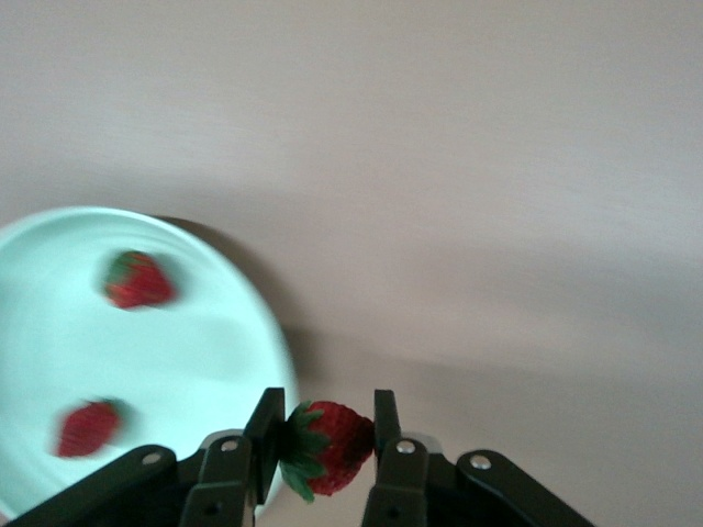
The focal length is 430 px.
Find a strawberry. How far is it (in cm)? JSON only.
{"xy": [325, 444], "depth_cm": 13.8}
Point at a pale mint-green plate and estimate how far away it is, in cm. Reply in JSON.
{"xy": [191, 362], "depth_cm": 24.1}
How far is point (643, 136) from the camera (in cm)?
20.9
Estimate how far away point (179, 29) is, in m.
0.22
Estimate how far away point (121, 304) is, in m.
0.22
